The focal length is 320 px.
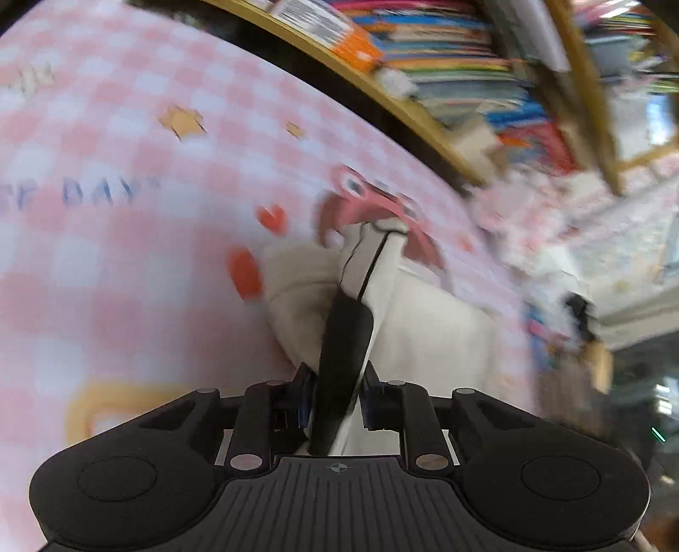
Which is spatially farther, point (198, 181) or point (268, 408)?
point (198, 181)

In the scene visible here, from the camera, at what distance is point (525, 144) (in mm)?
493

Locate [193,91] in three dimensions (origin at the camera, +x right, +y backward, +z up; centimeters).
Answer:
(-12.1, -20.3, 16.6)

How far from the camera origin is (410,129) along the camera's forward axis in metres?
0.447

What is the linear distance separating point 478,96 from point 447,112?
0.062 metres

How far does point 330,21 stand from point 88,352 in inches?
15.38

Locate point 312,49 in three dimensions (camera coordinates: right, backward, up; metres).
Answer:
(-0.032, -0.292, 0.287)

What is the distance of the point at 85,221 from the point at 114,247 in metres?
0.024

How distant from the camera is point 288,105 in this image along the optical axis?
279 mm

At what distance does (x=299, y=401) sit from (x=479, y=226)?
0.520 metres

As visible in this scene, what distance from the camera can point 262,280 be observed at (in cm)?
19.4

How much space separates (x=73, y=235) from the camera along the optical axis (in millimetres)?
122

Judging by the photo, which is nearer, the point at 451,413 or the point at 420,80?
the point at 451,413

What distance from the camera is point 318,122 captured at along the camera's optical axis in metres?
0.301

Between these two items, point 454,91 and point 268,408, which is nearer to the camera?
point 268,408

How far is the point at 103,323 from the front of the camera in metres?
0.124

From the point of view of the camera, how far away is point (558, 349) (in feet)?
1.909
